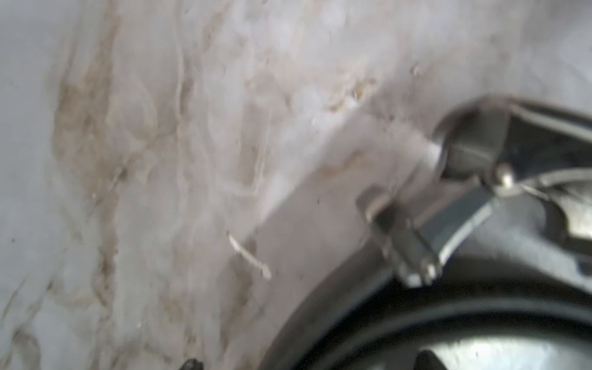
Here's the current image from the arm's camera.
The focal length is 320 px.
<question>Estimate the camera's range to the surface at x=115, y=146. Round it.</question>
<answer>roughly 0.11 metres</answer>
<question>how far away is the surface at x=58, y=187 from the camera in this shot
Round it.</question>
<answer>roughly 0.11 metres</answer>
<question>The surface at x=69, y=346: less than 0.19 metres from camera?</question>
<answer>yes</answer>
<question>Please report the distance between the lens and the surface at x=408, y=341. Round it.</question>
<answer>roughly 0.08 metres</answer>
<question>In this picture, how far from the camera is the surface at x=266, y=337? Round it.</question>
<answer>roughly 0.10 metres</answer>
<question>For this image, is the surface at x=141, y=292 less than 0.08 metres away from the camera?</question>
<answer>no</answer>
